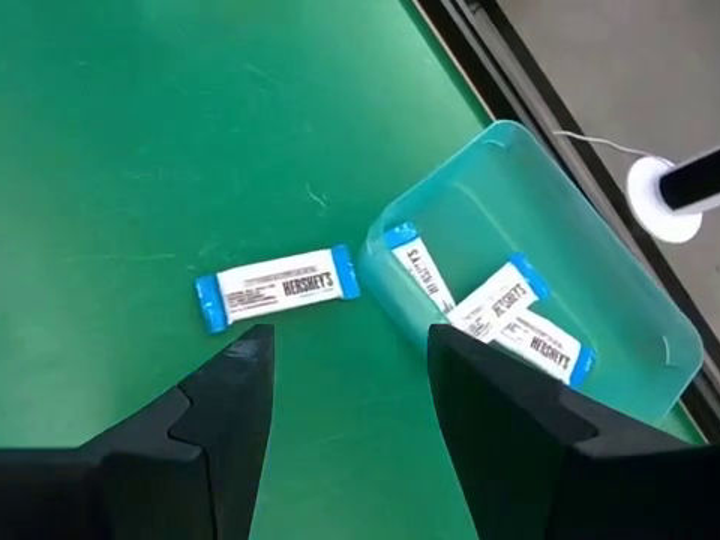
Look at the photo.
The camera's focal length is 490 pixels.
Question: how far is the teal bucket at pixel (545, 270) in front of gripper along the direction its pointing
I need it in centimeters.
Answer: About 22.0 cm along the axis.

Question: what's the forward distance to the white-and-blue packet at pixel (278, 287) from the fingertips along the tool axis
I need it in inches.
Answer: Estimated 6.6 in.

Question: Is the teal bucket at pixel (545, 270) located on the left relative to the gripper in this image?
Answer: nope

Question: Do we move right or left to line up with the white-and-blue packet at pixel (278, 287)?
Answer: Looks like left.

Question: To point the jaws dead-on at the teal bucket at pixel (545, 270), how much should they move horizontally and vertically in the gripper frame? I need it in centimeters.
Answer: To center the teal bucket at pixel (545, 270) on the tool axis, the gripper moves 14.6 cm to the right and 6.4 cm down.

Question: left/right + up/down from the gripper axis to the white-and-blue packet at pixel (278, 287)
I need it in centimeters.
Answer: Go 3.4 cm to the left and 5.4 cm down.

